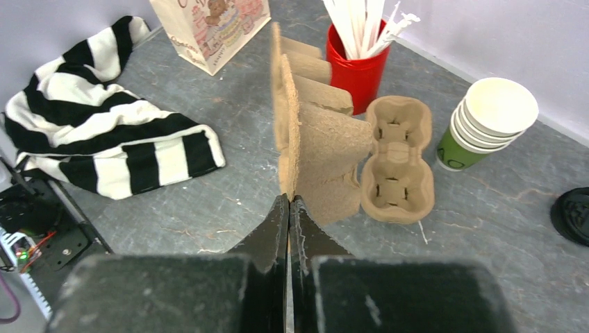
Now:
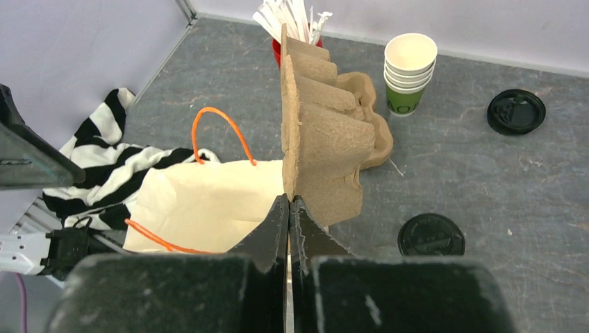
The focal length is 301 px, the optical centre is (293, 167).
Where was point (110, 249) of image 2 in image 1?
[62, 206]
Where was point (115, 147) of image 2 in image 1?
[106, 86]
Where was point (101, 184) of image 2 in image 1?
[74, 126]
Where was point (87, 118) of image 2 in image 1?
[85, 40]
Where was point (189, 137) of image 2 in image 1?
[194, 104]
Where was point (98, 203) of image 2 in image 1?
[64, 147]
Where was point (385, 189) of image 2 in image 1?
[401, 251]
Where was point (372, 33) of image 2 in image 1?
[446, 55]
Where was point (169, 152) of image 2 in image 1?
[166, 114]
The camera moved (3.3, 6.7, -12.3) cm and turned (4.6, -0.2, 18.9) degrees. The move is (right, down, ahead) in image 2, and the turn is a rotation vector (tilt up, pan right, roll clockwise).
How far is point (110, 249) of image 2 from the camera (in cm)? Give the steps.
Match in image 1: (62, 206)
Lens distortion: small
With the camera's turn undone = (62, 206) rotated by (-4.6, 0.2, -18.9) degrees = (88, 305)
Parallax in y = 305 - 249 = 56 px
Pixels from centre = 305 - 167 = 138 px
Depth = (focal length * move down - pixels from centre * move ahead) / parallax = (301 * 6.7 - 138 * (-12.3)) / 56 = (2016.7 - (-1697.4)) / 56 = 3714.1 / 56 = 66.3 cm
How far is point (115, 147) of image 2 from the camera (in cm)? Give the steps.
Match in image 1: (106, 86)
Lens distortion: small
With the camera's turn undone = (106, 86) rotated by (-4.6, 0.2, -18.9) degrees = (97, 175)
Parallax in y = 175 - 147 = 28 px
Pixels from centre = 175 - 167 = 8 px
Depth = (focal length * move down - pixels from centre * move ahead) / parallax = (301 * 6.7 - 8 * (-12.3)) / 28 = (2016.7 - (-98.4)) / 28 = 2115.1 / 28 = 75.5 cm
